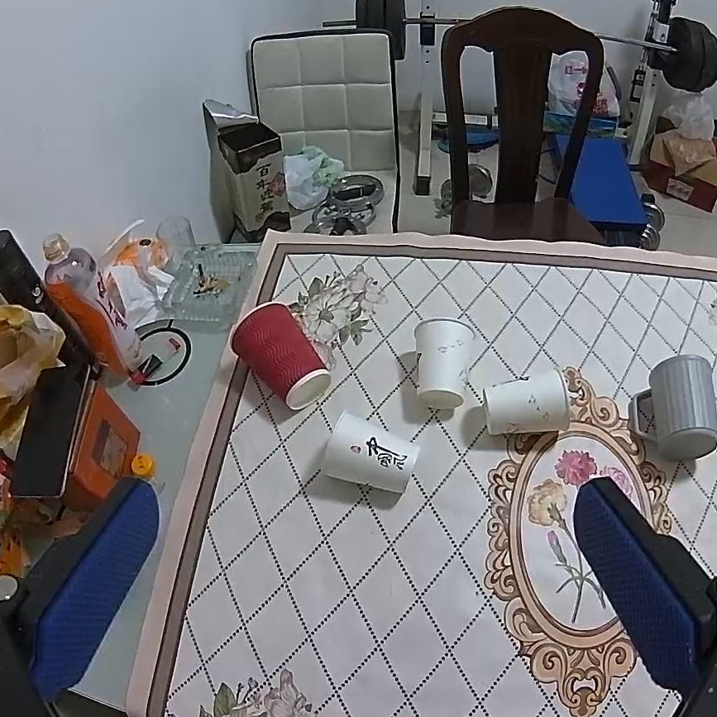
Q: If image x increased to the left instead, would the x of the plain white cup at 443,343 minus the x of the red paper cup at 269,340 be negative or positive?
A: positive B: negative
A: B
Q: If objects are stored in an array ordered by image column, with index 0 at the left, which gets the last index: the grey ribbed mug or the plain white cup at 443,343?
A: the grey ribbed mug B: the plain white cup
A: A
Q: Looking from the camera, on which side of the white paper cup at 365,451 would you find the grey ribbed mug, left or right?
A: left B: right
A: B
